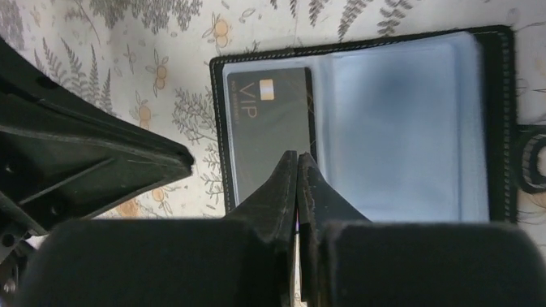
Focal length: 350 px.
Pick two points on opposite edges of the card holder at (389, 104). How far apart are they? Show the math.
Real size: about 15.7 cm
Edge pixels: (220, 154), (515, 122)
Apparent size = sqrt((515 - 220)^2 + (154 - 122)^2) = 297 px
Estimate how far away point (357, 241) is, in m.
0.032
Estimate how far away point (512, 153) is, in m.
0.143
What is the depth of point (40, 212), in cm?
17.0
